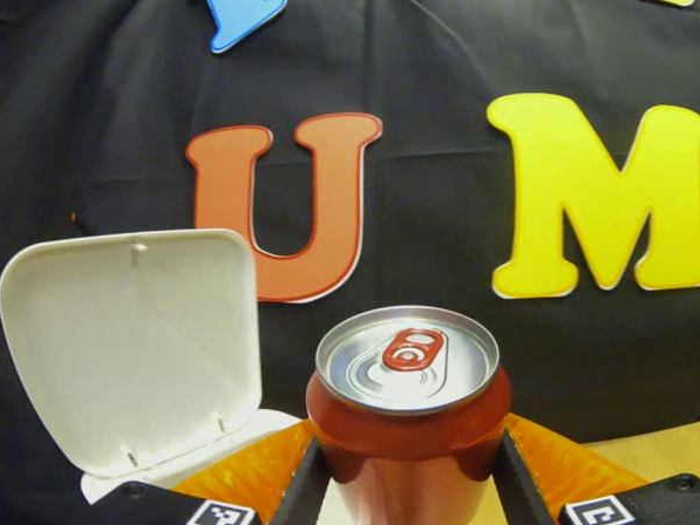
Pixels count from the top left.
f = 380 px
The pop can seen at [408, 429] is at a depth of 9.2 centimeters.
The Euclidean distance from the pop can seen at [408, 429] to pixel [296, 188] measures 45.2 centimeters.
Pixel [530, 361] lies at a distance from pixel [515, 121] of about 35.9 centimeters.
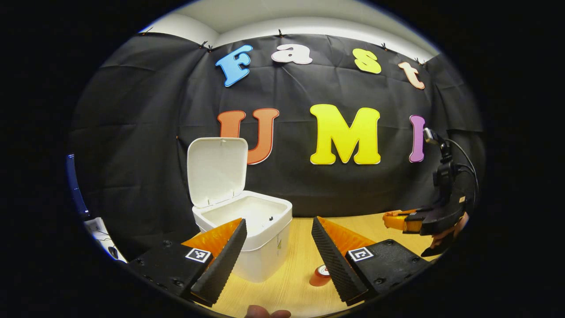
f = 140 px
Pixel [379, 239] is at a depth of 41.1 centimeters.
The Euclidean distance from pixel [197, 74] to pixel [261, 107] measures 54.2 centimeters.
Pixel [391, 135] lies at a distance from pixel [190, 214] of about 120.2 centimeters.
